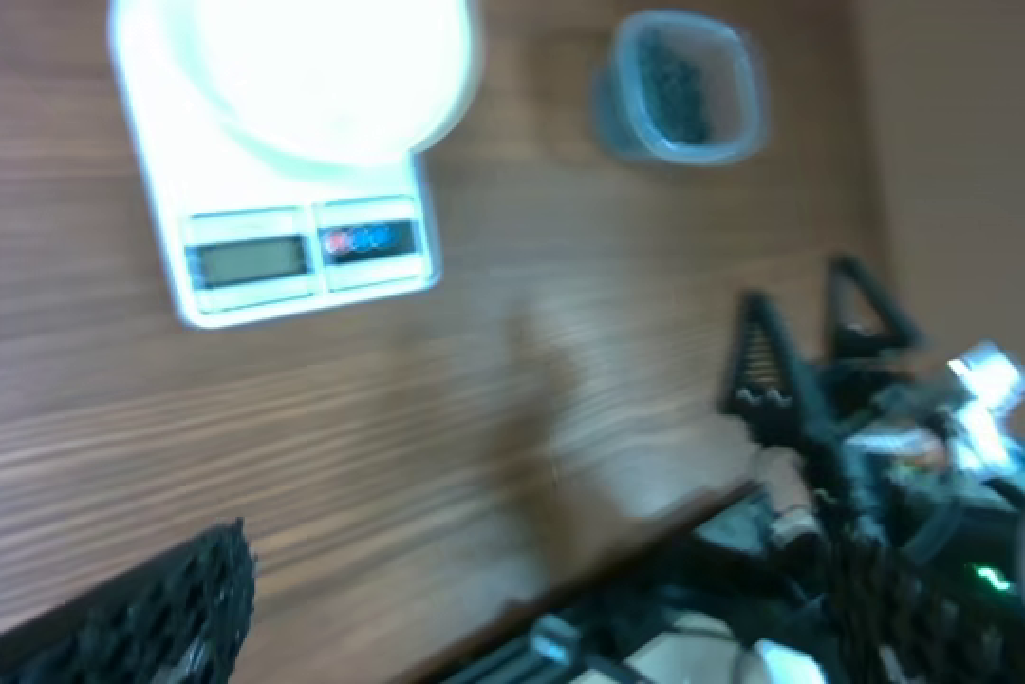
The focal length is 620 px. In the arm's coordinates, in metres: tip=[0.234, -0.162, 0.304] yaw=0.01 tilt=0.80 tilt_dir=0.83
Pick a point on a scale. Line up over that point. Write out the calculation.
Scale: pixel (295, 236)
Where the gripper would land: (227, 441)
Offset right in the image ~ 0.026 m
Offset up in the image ~ 0.121 m
Image right, in the arm's axes = (cos(yaw), sin(yaw)) = (cos(0.01), sin(0.01)) = (1.000, 0.010)
Image up, in the arm's axes = (-sin(yaw), cos(yaw)) = (-0.010, 1.000)
Move = offset right * image right + offset up * image up = 0.026 * (1.000, 0.010) + 0.121 * (-0.010, 1.000) = (0.025, 0.121) m
New position = tip + move = (0.234, -0.162) + (0.025, 0.121) = (0.259, -0.041) m
Length of the move = sqrt(0.025**2 + 0.121**2) = 0.124 m
Already lined up (within 0.02 m)? 0.124 >= 0.02, so no
